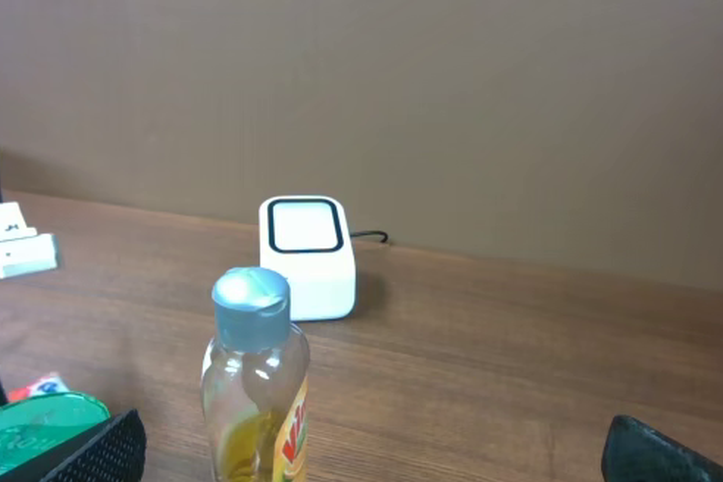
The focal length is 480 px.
If the camera photo were rotated 360 degrees, which side of the bottle near (259, 353) would the green-lidded round jar near (31, 425) appear on: right or left? Answer: Left.
To nest the bottle near (259, 353) onto the green-lidded round jar near (31, 425), which horizontal direction must the bottle near (259, 353) move as the camera sees it: right or left? Answer: Left.
